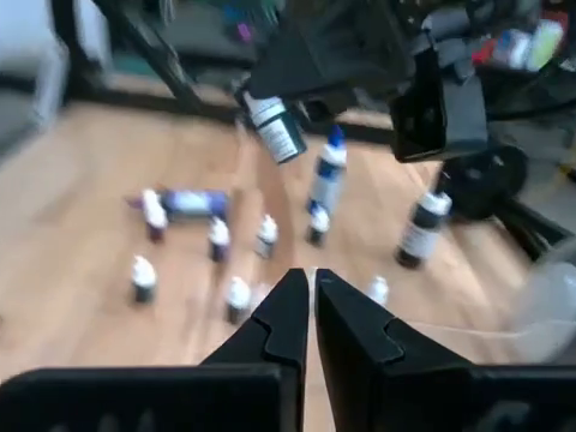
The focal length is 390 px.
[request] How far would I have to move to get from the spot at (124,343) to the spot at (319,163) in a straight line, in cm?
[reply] Estimated: 30.1 centimetres.
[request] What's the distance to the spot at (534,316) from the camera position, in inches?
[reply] It's roughly 14.4 inches from the lens.
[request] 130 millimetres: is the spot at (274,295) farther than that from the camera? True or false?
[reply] false
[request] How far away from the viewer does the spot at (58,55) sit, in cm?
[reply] About 65.0 centimetres.
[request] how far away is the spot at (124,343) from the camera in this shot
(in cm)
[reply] Depth: 32.5 centimetres.
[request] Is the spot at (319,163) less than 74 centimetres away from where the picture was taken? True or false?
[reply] true
